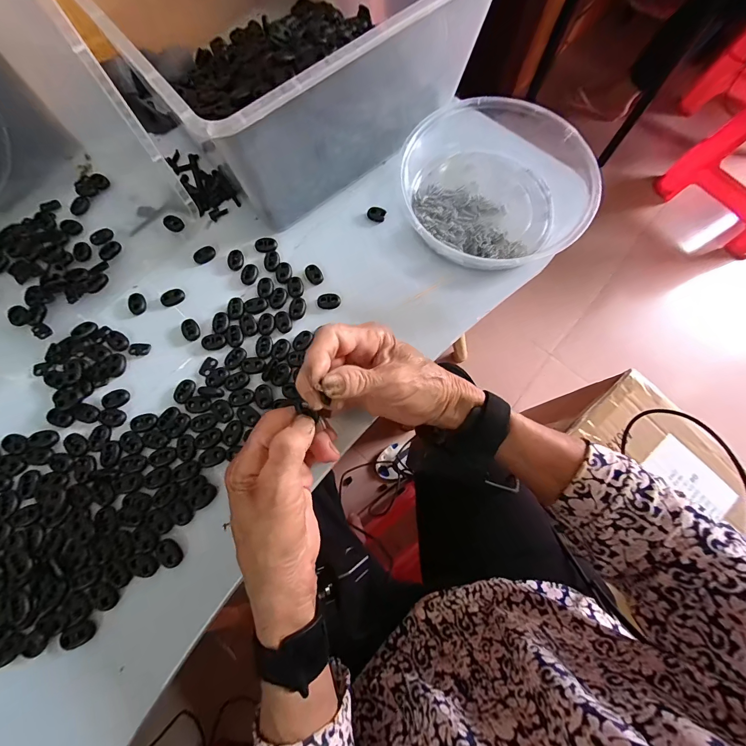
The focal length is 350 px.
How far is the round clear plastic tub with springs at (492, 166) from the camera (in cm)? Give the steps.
Endpoints: (400, 183), (601, 183)
Physical size ≈ 20.0 cm
Size in pixels = 601 − 400 = 201 px
Distance = focal length × physical size ÷ size in pixels = 350 × 20.0 ÷ 201 = 34.8 cm
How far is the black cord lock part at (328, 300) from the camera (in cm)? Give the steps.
Endpoints: (316, 301), (341, 301)
Physical size ≈ 2.4 cm
Size in pixels = 341 − 316 = 25 px
Distance = focal length × physical size ÷ size in pixels = 350 × 2.4 ÷ 25 = 33.6 cm
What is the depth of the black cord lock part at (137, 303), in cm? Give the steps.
Endpoints: (137, 293), (137, 315)
Physical size ≈ 2.2 cm
Size in pixels = 315 − 293 = 22 px
Distance = focal length × physical size ÷ size in pixels = 350 × 2.2 ÷ 22 = 35.0 cm
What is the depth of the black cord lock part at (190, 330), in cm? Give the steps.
Endpoints: (190, 318), (190, 341)
Physical size ≈ 2.2 cm
Size in pixels = 341 − 318 = 23 px
Distance = focal length × physical size ÷ size in pixels = 350 × 2.2 ÷ 23 = 33.5 cm
